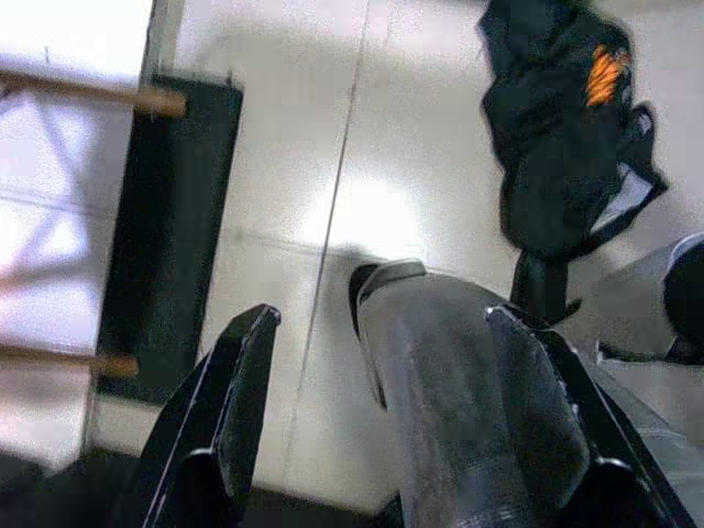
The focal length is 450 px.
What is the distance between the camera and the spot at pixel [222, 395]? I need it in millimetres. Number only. 74
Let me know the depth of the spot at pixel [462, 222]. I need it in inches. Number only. 24.3
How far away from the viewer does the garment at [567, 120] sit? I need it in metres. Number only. 0.559
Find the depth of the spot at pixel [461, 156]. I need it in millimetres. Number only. 617
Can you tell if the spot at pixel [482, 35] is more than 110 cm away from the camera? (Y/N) N.
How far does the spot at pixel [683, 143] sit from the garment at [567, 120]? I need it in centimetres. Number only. 17.6
